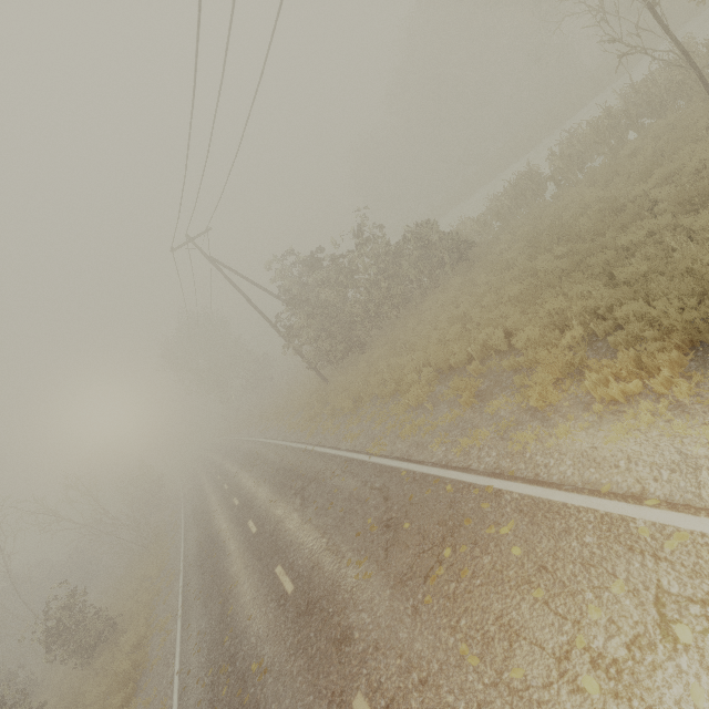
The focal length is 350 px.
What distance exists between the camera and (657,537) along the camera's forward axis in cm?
375

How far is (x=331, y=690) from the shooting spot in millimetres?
5281

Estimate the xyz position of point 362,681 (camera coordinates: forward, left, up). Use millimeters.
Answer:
(5000, -117, -4617)

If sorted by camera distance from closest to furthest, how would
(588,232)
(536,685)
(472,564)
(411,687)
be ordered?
(536,685) < (411,687) < (472,564) < (588,232)

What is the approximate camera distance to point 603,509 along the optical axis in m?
4.39

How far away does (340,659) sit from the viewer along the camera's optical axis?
557cm

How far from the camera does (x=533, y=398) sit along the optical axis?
6.44 metres

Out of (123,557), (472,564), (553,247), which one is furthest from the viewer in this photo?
(123,557)

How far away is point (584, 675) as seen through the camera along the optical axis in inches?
131

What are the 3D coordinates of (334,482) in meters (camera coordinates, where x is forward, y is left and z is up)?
(10.71, 0.62, -3.87)

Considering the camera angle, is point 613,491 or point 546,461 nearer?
point 613,491

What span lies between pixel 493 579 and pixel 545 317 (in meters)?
6.20

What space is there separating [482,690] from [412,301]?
59.7 feet

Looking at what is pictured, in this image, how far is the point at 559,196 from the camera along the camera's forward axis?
1516cm

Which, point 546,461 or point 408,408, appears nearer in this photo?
point 546,461

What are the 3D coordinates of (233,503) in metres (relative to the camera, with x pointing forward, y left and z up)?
(17.61, 6.03, -7.40)

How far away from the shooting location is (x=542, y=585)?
4.21 meters

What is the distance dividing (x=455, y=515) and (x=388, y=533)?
163 cm

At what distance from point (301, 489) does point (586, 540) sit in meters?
9.51

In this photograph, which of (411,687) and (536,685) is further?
(411,687)

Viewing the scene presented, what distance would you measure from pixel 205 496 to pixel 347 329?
617 inches

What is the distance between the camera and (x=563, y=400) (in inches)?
254
